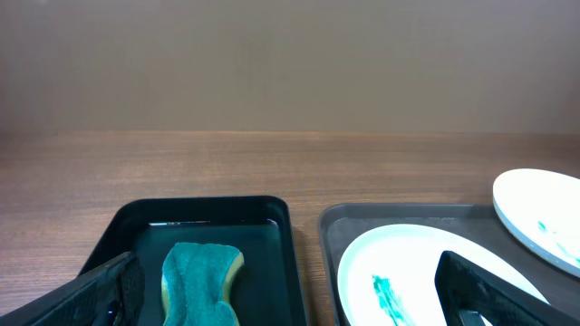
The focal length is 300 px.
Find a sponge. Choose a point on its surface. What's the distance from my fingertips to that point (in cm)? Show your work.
Where the fingertips would meet: pixel (287, 267), depth ≈ 9.5 cm
Sponge: pixel (201, 282), depth ≈ 25.2 cm
Forward = object depth − fingertip depth = 25.2 − 9.5 = 15.7 cm
Right of the fingertips ≈ -7.5 cm
Down from the fingertips ≈ 6.9 cm
Total distance = √(forward² + right² + down²) = √(15.7² + (-7.5)² + 6.9²) = 18.7 cm
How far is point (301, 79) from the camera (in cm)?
55.7
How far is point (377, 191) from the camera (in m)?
0.438
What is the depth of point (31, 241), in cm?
32.5
